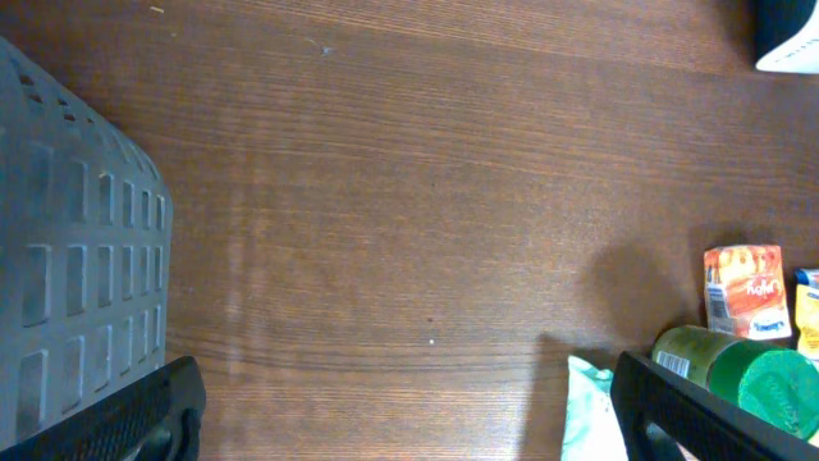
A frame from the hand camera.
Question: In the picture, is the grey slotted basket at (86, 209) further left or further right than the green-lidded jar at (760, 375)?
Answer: Left.

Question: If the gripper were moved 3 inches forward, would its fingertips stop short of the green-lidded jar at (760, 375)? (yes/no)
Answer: Yes.

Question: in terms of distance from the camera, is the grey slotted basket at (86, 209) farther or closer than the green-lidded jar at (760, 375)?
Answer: Closer.

